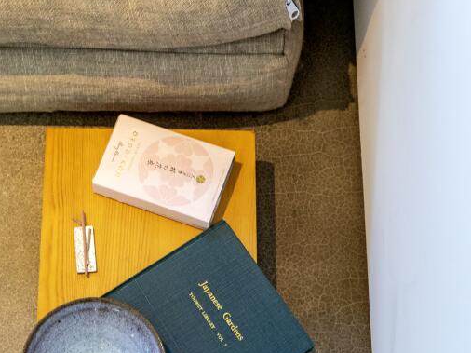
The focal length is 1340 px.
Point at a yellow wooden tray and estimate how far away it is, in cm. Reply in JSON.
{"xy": [130, 257], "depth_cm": 170.3}
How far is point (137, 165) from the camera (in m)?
1.72
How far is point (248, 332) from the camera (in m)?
1.65
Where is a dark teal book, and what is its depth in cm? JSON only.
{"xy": [207, 335], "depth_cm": 164.2}
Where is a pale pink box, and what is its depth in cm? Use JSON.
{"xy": [163, 171], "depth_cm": 171.8}
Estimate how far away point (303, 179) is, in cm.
193.3
